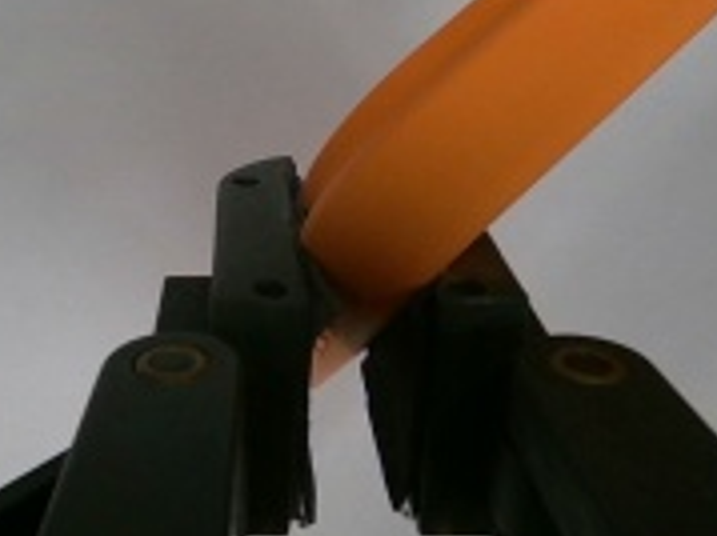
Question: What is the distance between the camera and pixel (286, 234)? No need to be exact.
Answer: Around 4 inches.

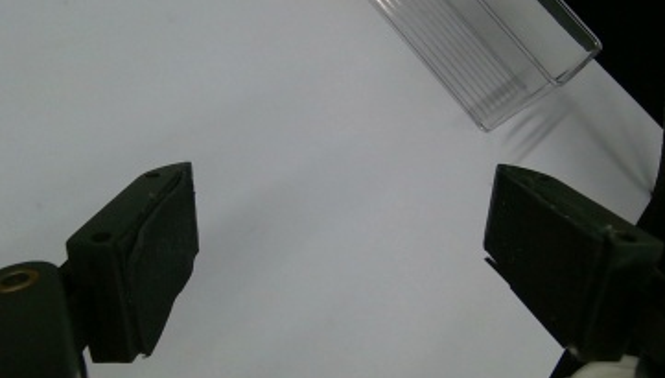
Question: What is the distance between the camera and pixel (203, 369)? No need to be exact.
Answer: Around 8 inches.

